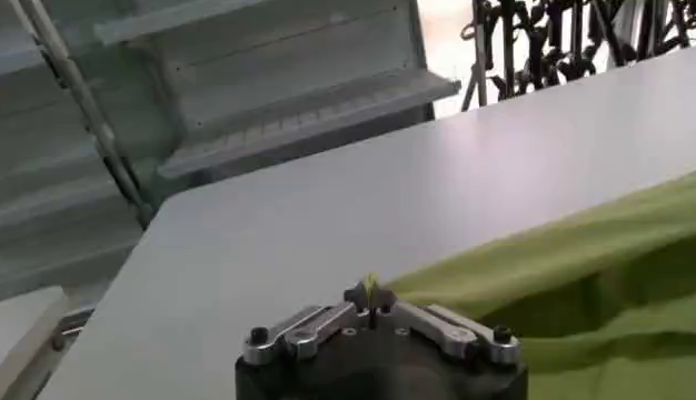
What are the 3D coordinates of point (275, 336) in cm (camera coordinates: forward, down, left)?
(13.3, 5.0, 2.7)

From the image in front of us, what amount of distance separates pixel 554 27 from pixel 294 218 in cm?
118.0

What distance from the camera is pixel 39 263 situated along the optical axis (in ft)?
4.67

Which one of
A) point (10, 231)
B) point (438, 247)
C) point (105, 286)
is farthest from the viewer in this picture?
point (10, 231)

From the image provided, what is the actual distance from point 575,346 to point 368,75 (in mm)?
1277

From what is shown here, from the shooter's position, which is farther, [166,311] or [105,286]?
[105,286]

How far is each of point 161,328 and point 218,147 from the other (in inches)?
31.94

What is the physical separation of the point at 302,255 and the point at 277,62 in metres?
1.08

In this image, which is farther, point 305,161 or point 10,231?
point 10,231

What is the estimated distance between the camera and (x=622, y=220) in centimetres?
22.5

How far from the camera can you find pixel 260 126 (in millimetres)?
1159

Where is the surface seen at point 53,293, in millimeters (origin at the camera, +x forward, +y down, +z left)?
(428, 111, 348)

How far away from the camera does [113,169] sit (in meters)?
0.91

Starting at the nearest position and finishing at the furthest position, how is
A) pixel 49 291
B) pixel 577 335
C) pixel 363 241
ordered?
pixel 577 335
pixel 363 241
pixel 49 291

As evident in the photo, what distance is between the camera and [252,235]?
44.8 centimetres

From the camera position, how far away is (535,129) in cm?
51.8

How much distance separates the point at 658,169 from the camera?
1.200 feet

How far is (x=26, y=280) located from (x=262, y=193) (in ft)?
4.79

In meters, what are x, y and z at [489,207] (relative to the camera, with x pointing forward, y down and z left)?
(0.378, 0.007, -0.146)

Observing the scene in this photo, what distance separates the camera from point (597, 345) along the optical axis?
8.50 inches

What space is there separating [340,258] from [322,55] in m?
1.11

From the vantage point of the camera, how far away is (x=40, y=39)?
0.78 meters

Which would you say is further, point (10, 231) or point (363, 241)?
point (10, 231)
